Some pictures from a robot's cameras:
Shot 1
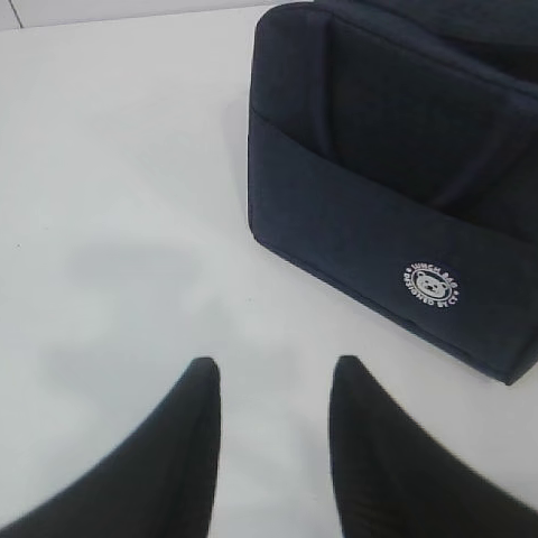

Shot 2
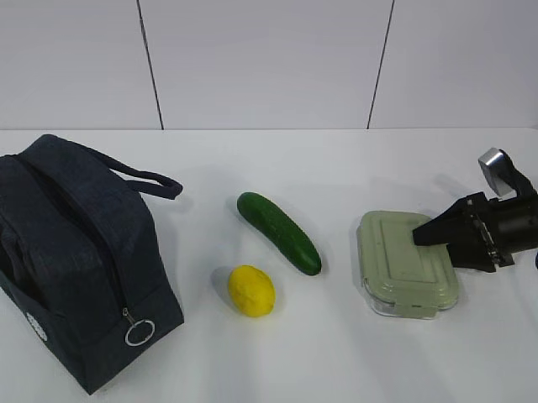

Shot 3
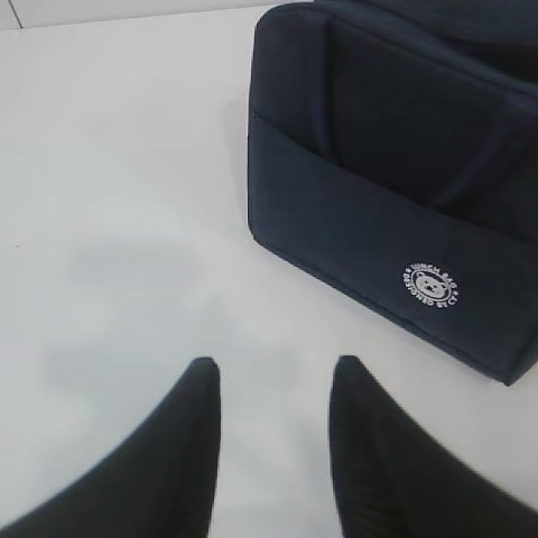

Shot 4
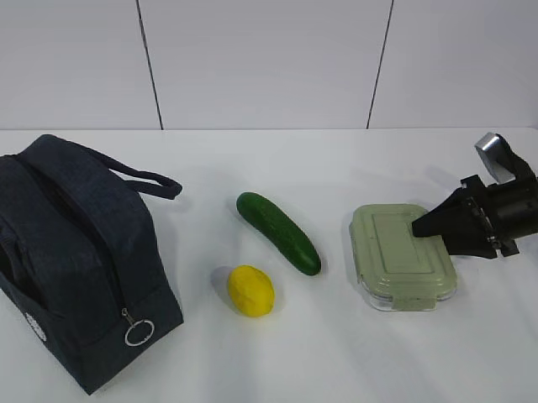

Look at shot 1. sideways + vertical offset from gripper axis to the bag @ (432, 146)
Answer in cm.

Right: 7.9 centimeters and up: 2.3 centimeters

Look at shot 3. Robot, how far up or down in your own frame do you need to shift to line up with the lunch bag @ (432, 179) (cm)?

Up: 0.5 centimeters

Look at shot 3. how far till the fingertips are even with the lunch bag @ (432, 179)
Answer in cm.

17.5 centimeters

